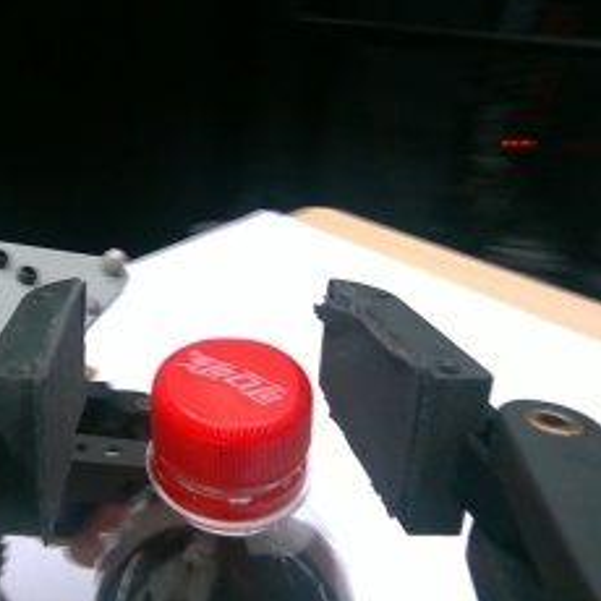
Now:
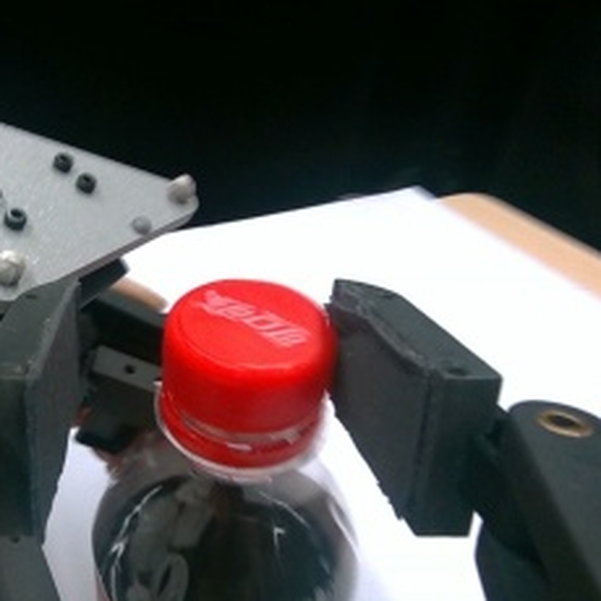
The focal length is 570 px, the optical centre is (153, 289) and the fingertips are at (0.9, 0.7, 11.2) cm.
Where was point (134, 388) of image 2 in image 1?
[90, 464]
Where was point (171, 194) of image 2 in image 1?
[104, 269]
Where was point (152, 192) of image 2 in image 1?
[88, 270]
